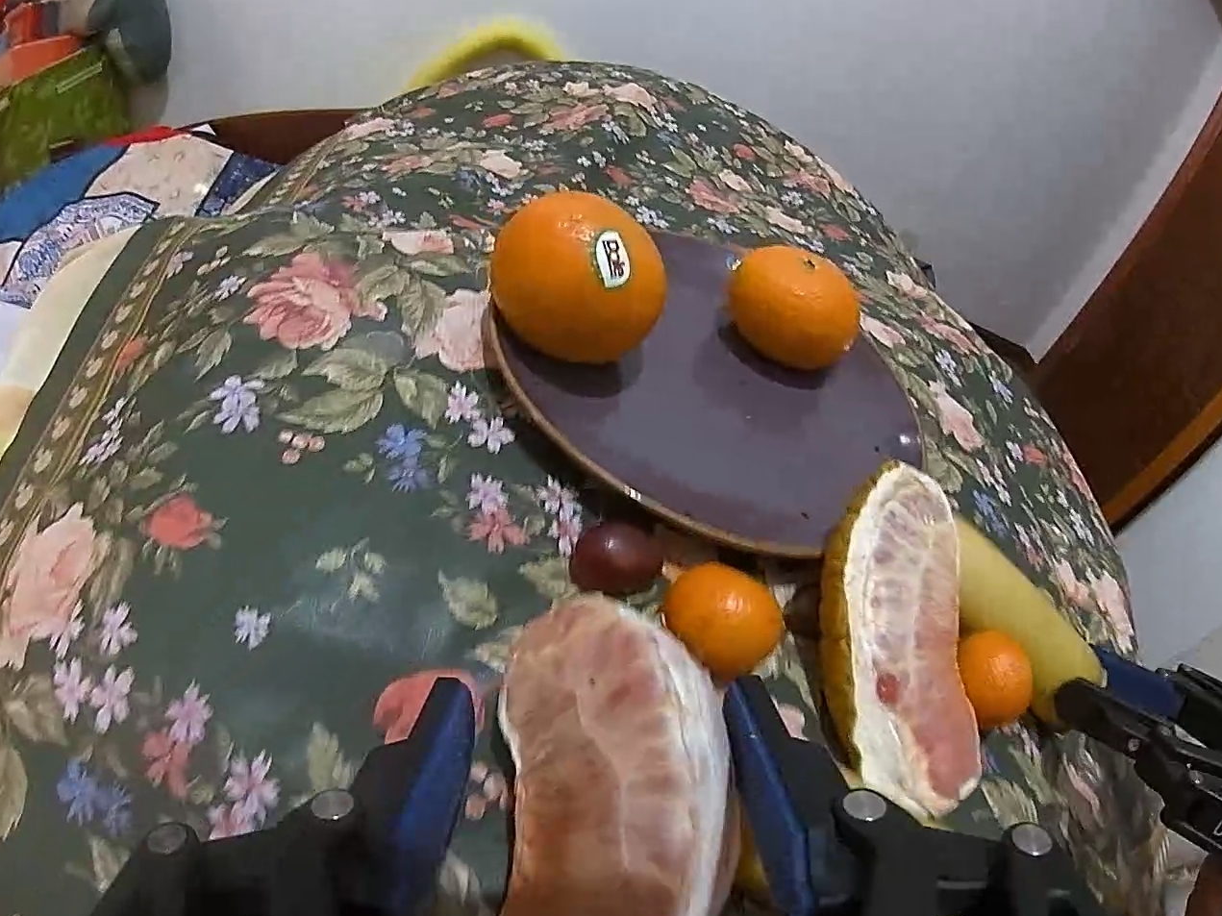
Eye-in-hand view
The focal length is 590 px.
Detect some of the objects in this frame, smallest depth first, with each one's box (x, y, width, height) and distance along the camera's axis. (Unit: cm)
- large orange: [661, 561, 123, 120]; 14.9 cm
- pomelo wedge with peel: [820, 463, 161, 355]; 15.0 cm
- large orange: [958, 631, 76, 99]; 16.1 cm
- yellow banana: [958, 517, 147, 208]; 17.7 cm
- large orange: [489, 191, 177, 172]; 17.7 cm
- purple plate: [486, 232, 434, 326]; 22.1 cm
- large orange: [729, 245, 131, 125]; 22.9 cm

